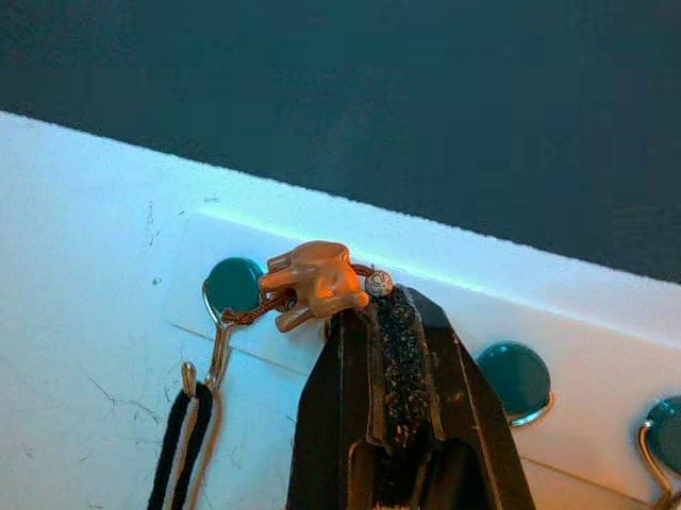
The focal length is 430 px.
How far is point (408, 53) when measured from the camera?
131mm

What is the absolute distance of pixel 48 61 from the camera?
168 mm

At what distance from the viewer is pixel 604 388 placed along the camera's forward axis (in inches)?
4.31

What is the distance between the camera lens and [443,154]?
0.416 feet

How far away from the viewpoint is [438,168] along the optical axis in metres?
0.127

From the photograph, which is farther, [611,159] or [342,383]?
[611,159]

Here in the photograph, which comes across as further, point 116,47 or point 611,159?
point 116,47

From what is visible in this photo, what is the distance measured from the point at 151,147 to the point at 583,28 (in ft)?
0.463

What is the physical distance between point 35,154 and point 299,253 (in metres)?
0.129

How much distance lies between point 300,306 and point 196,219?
0.062m

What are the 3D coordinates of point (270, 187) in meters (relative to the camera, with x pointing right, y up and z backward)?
(-0.023, 0.020, -0.139)

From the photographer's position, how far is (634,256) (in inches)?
4.42

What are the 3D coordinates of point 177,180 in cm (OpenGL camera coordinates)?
(-5.7, 2.4, -14.9)

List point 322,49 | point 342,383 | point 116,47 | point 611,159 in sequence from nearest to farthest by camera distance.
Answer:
point 342,383, point 611,159, point 322,49, point 116,47

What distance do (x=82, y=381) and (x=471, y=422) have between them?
141mm

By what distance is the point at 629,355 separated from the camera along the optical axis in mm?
109

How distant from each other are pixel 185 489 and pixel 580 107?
0.164m

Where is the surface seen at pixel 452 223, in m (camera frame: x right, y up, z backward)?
(0.032, 0.008, -0.124)

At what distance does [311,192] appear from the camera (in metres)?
0.136

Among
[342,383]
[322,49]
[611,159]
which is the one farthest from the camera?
[322,49]

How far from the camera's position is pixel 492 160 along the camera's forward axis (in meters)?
0.123

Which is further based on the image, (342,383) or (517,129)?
(517,129)

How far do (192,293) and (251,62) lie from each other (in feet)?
0.263
